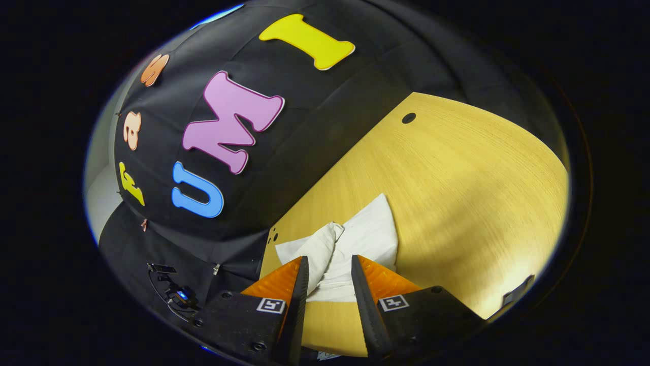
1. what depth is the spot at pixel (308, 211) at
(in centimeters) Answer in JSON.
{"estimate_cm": 63.2}
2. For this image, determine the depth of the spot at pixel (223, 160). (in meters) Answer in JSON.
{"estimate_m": 0.524}
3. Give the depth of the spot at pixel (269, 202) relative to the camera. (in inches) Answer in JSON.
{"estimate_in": 28.7}
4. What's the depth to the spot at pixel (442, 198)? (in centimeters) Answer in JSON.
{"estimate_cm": 22.8}
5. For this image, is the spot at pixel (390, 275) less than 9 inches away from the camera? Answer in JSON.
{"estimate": true}
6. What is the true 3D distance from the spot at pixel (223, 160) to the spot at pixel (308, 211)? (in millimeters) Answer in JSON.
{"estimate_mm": 403}
